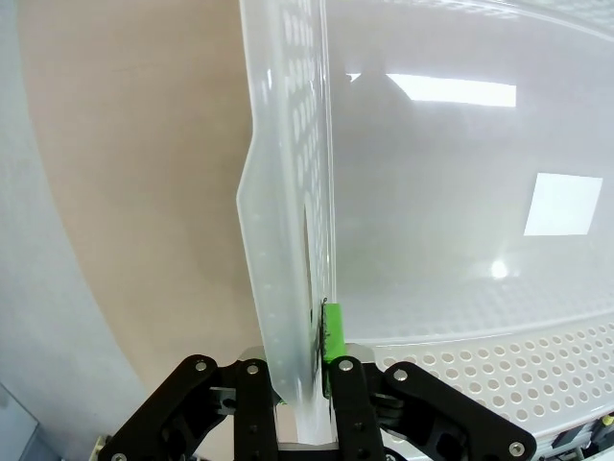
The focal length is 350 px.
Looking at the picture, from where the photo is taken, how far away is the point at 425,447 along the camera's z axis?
0.091 m

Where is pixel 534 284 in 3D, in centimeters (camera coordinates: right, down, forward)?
(14.0, 3.1, 18.0)

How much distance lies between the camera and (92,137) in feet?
0.492

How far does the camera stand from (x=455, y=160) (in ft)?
0.489

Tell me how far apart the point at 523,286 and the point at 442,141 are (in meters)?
0.107

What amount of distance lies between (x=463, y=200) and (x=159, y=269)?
16.8 cm

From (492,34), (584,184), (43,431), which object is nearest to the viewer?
(492,34)

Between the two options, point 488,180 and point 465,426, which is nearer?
point 465,426

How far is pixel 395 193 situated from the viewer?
6.24 inches

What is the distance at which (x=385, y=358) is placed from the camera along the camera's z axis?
0.644ft

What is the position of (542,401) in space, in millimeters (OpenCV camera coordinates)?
(131, 93, 145)

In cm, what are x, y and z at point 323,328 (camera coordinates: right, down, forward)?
(0.6, 3.6, 12.9)

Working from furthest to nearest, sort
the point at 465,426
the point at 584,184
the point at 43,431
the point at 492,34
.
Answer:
the point at 43,431, the point at 584,184, the point at 492,34, the point at 465,426

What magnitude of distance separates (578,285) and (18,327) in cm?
227.9

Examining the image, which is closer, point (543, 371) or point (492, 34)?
point (492, 34)

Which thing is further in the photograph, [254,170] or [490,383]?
[490,383]

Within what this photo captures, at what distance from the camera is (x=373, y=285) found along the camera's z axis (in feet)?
0.601

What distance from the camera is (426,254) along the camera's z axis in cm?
17.3

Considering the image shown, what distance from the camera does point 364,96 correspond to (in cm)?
13.7

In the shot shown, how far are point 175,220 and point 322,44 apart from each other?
0.365 feet

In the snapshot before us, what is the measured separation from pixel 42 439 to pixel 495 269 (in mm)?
4719

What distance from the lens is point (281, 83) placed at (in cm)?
7.7

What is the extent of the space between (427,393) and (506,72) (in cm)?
13.6
